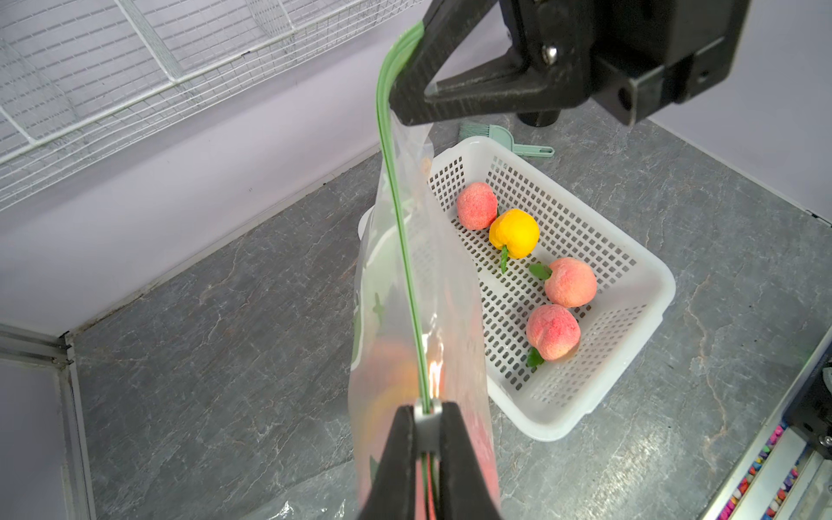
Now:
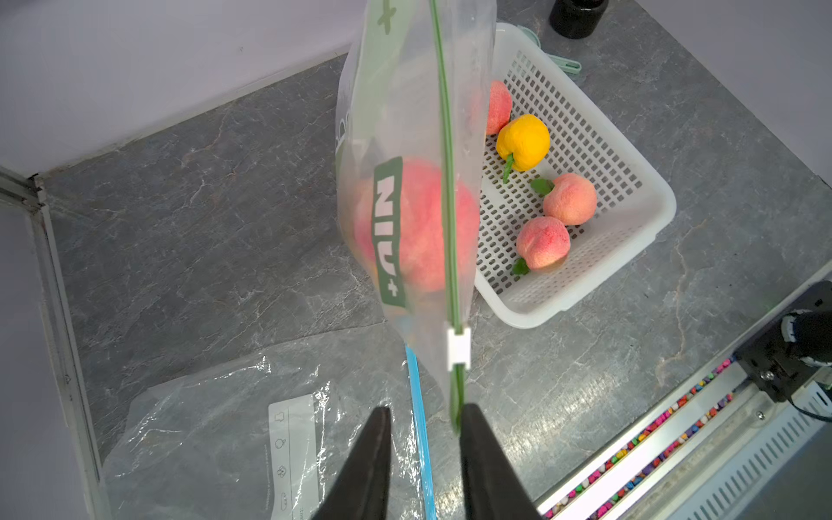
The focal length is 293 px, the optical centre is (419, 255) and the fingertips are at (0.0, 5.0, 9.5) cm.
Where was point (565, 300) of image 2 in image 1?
[588, 400]
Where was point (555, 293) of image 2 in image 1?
[576, 392]
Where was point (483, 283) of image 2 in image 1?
[497, 390]
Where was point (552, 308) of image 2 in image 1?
[576, 413]
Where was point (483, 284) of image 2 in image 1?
[497, 391]
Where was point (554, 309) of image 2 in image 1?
[579, 414]
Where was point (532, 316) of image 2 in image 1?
[557, 426]
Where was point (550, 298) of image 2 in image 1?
[571, 399]
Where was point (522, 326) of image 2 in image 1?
[549, 439]
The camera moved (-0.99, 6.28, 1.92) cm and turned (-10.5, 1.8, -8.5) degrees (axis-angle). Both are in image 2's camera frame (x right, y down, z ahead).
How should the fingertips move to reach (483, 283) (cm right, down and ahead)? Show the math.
Match in image 1: (497, 390)
Lens distortion: small, but non-square pixels can throw off triangulation
Depth by eye ≈ 31.4 cm
Right of the camera ≈ 6.9 cm
Down from the camera ≈ 2.7 cm
From the fingertips = (right, down, depth) − fingertips = (6.9, 2.7, 31.4) − (0.0, 5.0, 9.5) = (6.9, -2.3, 21.9) cm
Between the fingers? no
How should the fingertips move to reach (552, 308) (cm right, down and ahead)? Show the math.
Match in image 1: (576, 413)
Lens distortion: small, but non-square pixels can throw off triangulation
Depth by eye ≈ 30.4 cm
Right of the camera ≈ 13.7 cm
Down from the camera ≈ 5.1 cm
From the fingertips = (right, down, depth) − fingertips = (13.7, 5.1, 30.4) − (0.0, 5.0, 9.5) = (13.7, 0.1, 20.9) cm
Between the fingers? no
